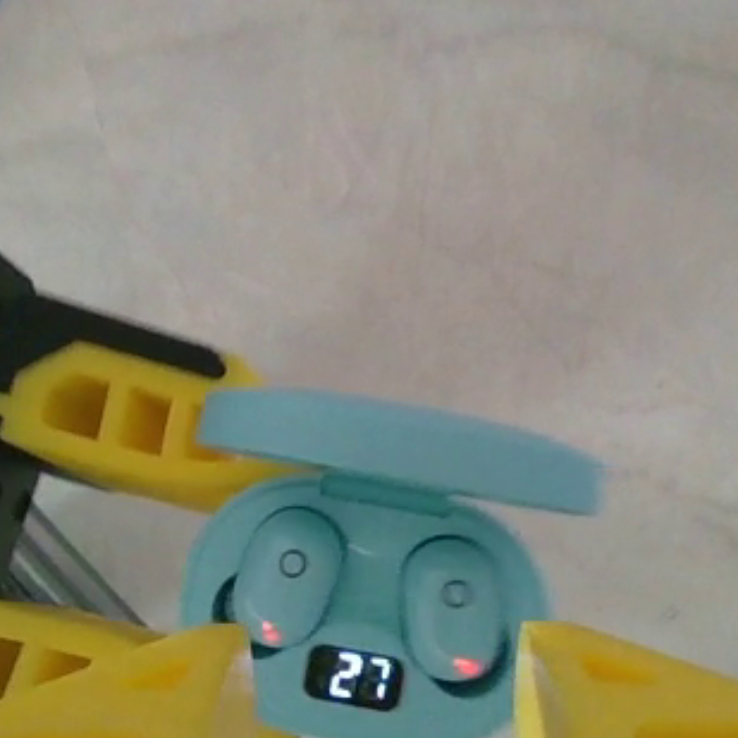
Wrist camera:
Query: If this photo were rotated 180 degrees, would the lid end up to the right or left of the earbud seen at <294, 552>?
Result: left
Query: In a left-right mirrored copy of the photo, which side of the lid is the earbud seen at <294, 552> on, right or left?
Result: right
